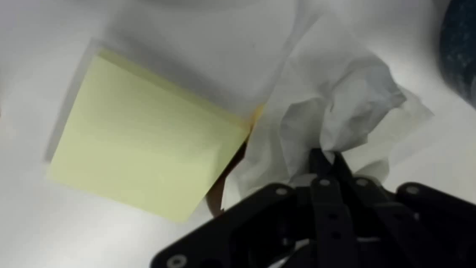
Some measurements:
Check whether the width of the pale yellow paper seen at (150, 143) is under 0.1 m. Yes or no? yes
How far away from the viewer does the pale yellow paper seen at (150, 143) sit, in metres? Digits only. 0.158
